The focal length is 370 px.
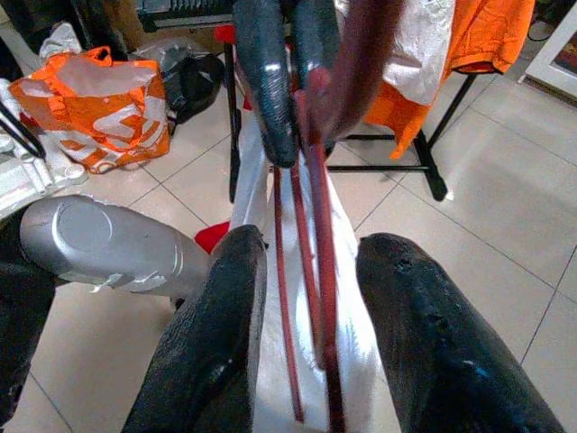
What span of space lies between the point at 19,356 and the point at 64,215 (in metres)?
0.126

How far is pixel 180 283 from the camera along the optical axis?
0.483 meters

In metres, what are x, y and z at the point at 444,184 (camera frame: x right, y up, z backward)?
(0.493, 0.092, -1.142)

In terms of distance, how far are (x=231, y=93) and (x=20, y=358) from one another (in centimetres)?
88.9

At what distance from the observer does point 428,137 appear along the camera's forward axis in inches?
51.27

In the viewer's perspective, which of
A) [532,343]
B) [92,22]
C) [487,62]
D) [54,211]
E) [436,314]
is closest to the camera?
[436,314]

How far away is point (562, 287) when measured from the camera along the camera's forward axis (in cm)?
100.9

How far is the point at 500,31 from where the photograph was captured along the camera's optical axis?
27.24 inches

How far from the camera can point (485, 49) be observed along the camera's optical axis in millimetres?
729

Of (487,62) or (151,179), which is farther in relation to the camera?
(151,179)

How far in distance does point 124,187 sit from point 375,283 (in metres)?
1.215

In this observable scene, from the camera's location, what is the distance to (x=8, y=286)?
303 millimetres

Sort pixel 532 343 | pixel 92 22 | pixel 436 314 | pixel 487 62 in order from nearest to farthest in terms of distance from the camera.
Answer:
pixel 436 314 → pixel 487 62 → pixel 532 343 → pixel 92 22

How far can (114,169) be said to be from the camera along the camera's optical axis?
1210 mm

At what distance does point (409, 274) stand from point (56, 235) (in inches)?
14.01

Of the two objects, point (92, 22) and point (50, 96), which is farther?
point (92, 22)

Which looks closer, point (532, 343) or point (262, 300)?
point (262, 300)

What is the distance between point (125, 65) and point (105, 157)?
0.301 m

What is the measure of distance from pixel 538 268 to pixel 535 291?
7.7 cm

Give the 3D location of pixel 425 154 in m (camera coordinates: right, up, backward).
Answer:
(0.459, 0.196, -1.201)

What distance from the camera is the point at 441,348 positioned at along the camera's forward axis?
60 millimetres

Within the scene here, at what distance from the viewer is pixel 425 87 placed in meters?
0.802

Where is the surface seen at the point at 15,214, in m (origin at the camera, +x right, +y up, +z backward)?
(-0.268, 0.000, -0.355)
